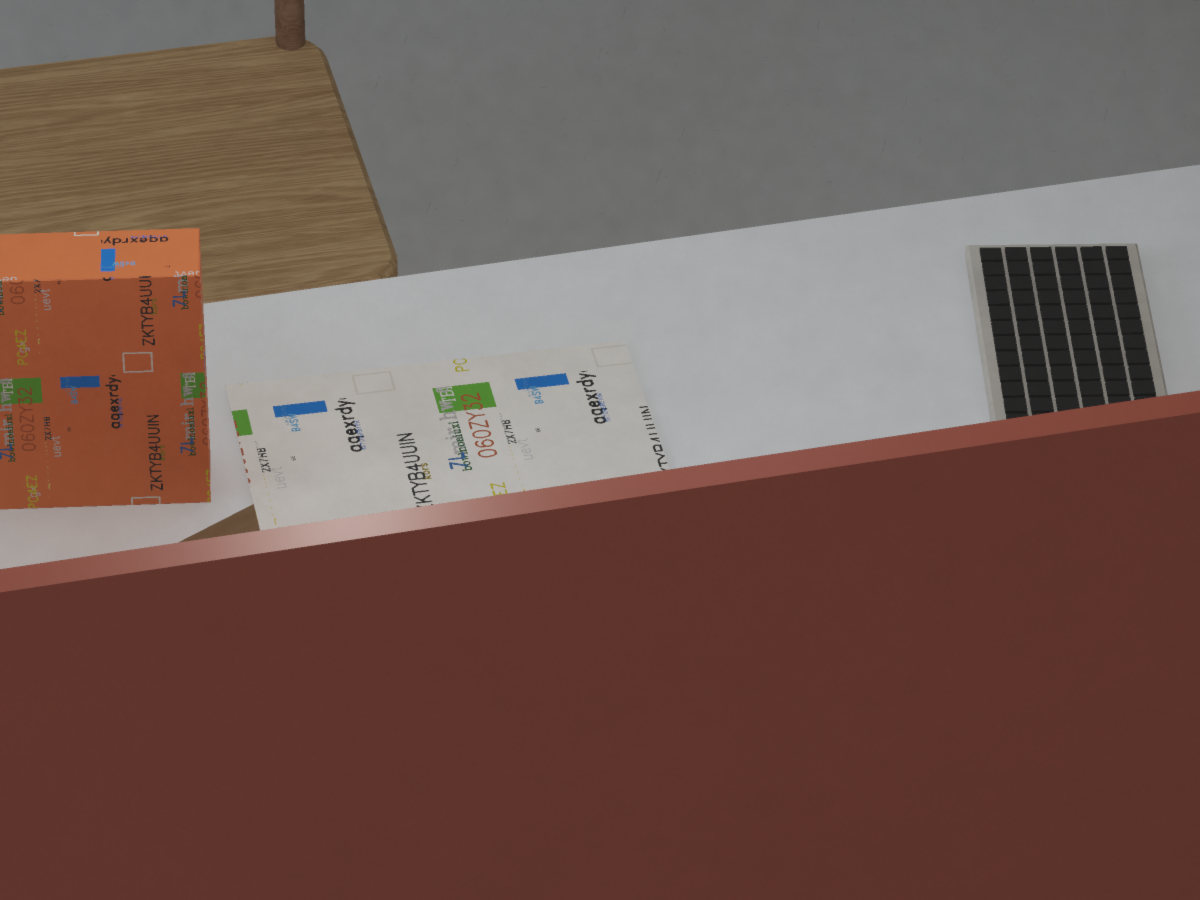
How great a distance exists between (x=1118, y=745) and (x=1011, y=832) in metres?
0.085

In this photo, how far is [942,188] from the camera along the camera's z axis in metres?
5.436

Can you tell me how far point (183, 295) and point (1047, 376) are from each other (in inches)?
25.51

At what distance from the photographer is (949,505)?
288.8 cm

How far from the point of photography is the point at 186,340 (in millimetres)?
3511

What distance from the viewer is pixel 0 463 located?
3.565 metres

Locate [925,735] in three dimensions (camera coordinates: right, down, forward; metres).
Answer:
(0.191, 0.168, 2.990)

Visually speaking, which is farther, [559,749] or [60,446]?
[60,446]

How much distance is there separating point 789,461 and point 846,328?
3.040 ft

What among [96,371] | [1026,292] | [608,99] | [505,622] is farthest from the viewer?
[608,99]

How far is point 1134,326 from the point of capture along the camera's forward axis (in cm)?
374.8

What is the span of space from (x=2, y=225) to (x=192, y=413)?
105.5 centimetres

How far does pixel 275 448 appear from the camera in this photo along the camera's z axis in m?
3.644

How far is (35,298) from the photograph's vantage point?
3.482 metres

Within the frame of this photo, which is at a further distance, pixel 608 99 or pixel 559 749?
pixel 608 99

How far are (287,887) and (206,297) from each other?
159.4cm

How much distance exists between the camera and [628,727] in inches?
115.25

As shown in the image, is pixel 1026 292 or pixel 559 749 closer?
pixel 559 749

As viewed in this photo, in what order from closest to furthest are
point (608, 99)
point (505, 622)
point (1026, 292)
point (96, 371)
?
point (505, 622), point (96, 371), point (1026, 292), point (608, 99)

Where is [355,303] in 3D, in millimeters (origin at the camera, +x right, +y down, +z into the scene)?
(-182, -109, 3793)

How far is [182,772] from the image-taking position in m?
2.863

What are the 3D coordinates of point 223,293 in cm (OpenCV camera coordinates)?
(-33.1, -13.8, 447.8)

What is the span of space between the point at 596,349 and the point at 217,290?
81.3cm
